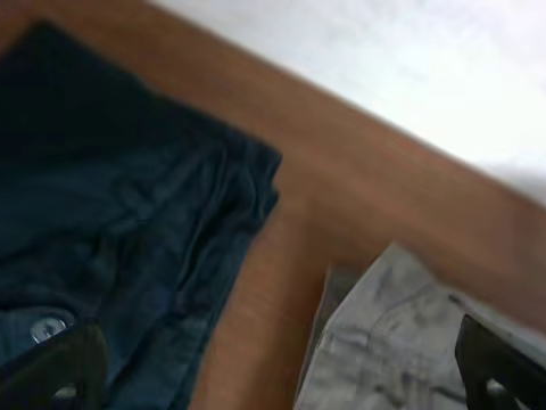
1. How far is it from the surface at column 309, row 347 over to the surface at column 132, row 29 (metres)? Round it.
0.36 m.
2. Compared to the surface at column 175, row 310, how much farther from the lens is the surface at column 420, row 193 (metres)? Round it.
0.10 m.
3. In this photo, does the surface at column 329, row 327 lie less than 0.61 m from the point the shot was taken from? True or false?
True.
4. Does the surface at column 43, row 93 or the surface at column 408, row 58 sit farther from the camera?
The surface at column 408, row 58.
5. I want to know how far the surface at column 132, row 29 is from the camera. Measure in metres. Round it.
0.39 m.
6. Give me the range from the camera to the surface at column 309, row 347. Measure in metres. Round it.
0.29 m.
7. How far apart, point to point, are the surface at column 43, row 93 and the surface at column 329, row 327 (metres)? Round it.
0.27 m.
